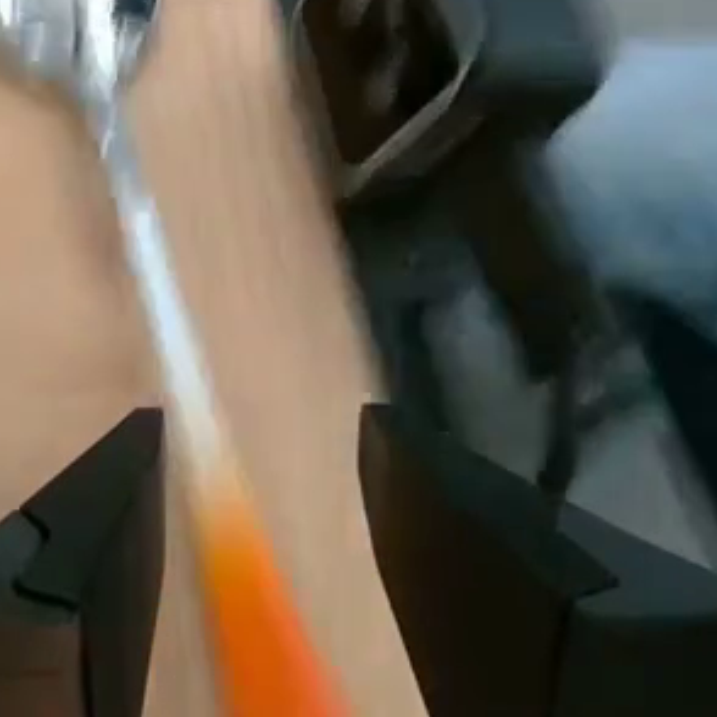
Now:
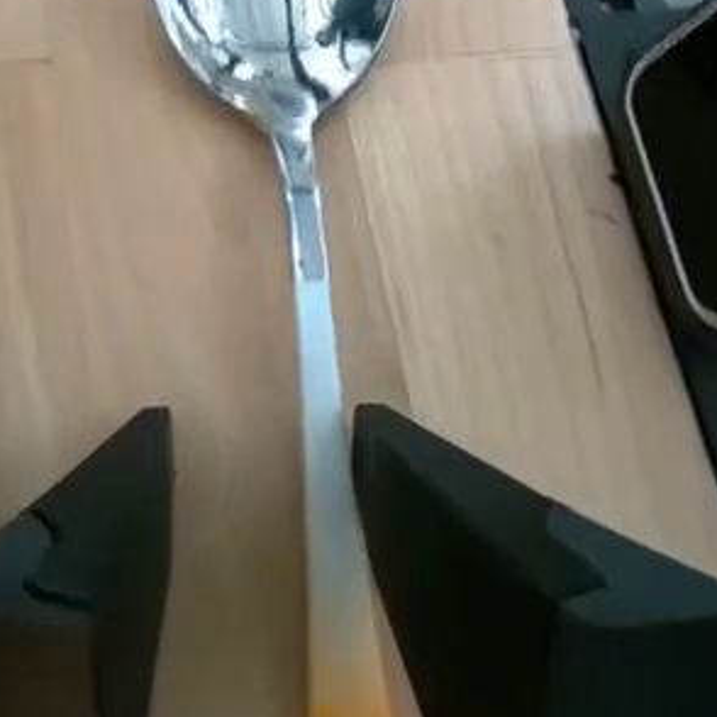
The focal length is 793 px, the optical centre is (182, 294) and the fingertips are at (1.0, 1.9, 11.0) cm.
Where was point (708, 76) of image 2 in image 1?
[331, 8]
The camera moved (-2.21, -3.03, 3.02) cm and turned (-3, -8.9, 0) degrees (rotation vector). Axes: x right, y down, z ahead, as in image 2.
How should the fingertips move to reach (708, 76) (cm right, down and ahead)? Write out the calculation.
Match in image 1: (331, 8)
Lens distortion: small
Without the rotation = (331, 8) rotated by (3, 8.9, 0) degrees = (468, -54)
Shift in x = 468 - 708 = -240 px
Pixels from centre = 468 - 182 = 286 px
Depth = (focal length * move right - pixels from centre * move ahead) / shift = (793 * (-2.21) - 286 * 3.02) / (-240) = (-1752.53 - 863.72) / (-240) = -2616.25 / (-240) = 10.9 cm
Right of the camera = (x - centre x) * depth / focal length = (708 - 182) * 10.9 / 793 = 7.2 cm
Down from the camera = (y - centre y) * depth / focal length = (76 - 294) * 10.9 / 793 = -3.0 cm
Offset = (right, down, depth) - fingertips = (7.2, -3.0, 10.9) - (1.0, 1.9, 11.0) = (6.2, -4.9, -0.1) cm
Between the fingers? no
